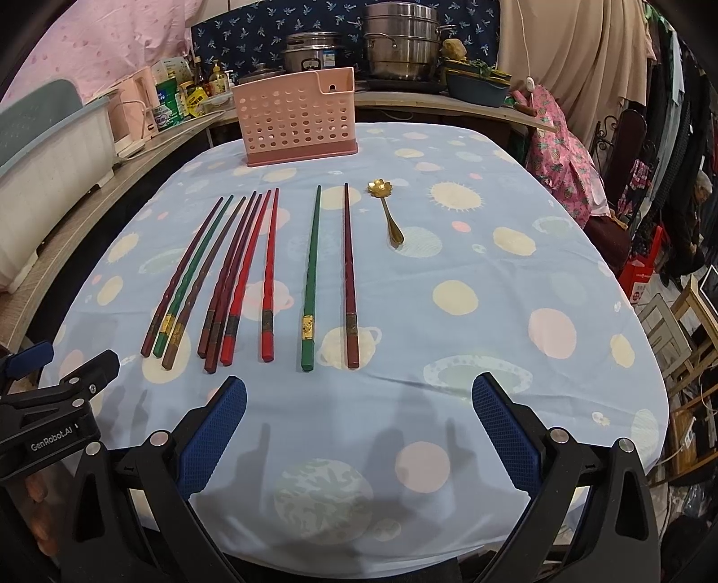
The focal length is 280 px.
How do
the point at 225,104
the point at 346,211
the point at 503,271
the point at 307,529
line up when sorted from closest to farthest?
the point at 307,529, the point at 503,271, the point at 346,211, the point at 225,104

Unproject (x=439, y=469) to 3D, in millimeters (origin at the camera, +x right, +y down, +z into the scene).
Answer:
(42, 91, 127)

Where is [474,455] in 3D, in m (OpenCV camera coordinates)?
(0.063, 0.087, 0.130)

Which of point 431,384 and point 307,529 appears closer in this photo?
point 307,529

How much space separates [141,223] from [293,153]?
270 mm

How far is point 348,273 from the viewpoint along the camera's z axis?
0.726ft

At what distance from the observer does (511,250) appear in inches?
9.36

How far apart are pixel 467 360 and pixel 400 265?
0.097 m

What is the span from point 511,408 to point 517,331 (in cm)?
11.9

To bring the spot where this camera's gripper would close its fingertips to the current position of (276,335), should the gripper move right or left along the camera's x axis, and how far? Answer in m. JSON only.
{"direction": "left", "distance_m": 0.061}

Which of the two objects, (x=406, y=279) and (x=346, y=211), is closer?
(x=406, y=279)

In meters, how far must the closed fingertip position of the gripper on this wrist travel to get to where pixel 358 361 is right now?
0.041

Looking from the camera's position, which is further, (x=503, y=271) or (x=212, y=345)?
(x=503, y=271)

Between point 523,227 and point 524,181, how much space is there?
144 millimetres

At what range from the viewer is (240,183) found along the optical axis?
0.356 metres

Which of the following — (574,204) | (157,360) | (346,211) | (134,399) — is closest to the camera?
(134,399)

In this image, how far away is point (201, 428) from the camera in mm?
71

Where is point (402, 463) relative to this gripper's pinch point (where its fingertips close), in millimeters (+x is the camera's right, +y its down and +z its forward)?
(21, 51, 1)

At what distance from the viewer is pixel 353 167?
0.361 meters

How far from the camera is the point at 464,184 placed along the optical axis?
12.59 inches

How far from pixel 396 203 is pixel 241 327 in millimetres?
204

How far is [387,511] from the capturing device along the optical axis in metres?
0.113

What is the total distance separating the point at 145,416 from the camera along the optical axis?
143 mm

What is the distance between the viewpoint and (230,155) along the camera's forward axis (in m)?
0.459

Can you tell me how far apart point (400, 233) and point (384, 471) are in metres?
0.198

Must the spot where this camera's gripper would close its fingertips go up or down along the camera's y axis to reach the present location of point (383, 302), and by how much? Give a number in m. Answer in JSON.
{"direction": "up", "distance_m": 0.036}

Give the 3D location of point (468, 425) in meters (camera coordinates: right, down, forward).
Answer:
(0.062, 0.072, 0.142)
